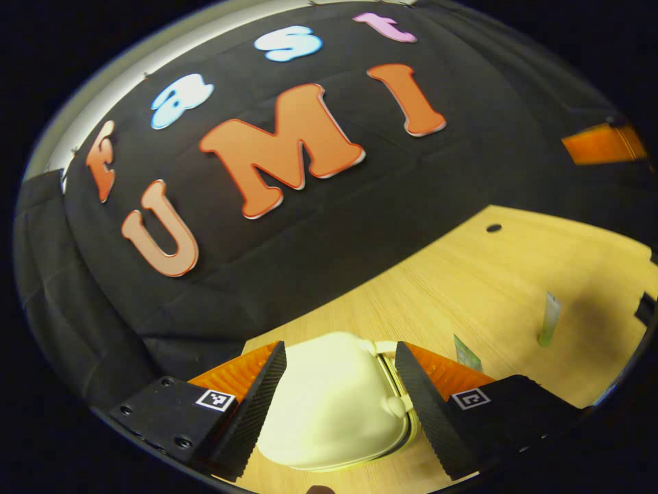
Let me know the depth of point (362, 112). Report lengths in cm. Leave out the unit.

49.6

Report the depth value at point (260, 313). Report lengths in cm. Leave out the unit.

74.3

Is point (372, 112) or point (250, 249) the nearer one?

point (372, 112)

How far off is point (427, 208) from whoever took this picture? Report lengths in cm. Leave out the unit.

63.4

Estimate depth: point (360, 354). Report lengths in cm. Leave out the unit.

30.3

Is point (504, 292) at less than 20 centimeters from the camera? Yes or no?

no

